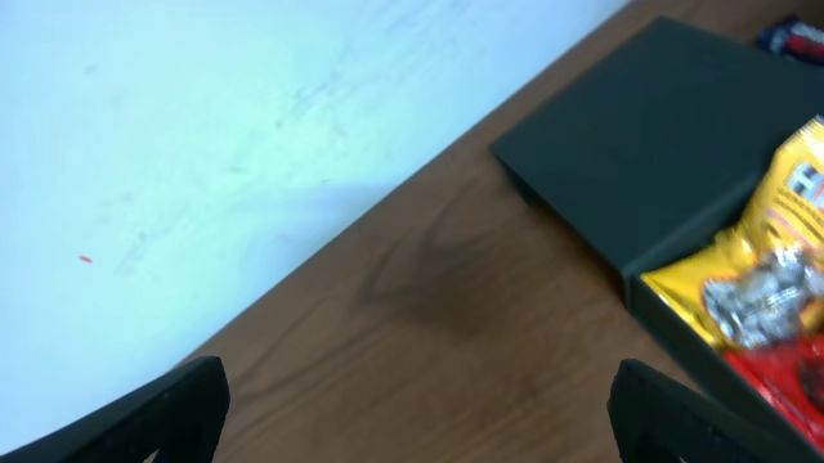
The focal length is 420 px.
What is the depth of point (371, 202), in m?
0.55
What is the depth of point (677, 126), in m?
0.32
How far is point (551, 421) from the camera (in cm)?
33.6
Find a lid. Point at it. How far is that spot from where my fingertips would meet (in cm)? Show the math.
Where the fingertips would meet: pixel (410, 380), depth ≈ 9.5 cm
Lid: pixel (641, 152), depth ≈ 32.3 cm
Ahead = object depth - fingertip depth = 32.3 - 9.5 = 22.8 cm
Right of the fingertips ≈ 17.7 cm
Down from the fingertips ≈ -9.6 cm
Straight-line distance = √(ahead² + right² + down²) = √(22.8² + 17.7² + (-9.6)²) = 30.4 cm
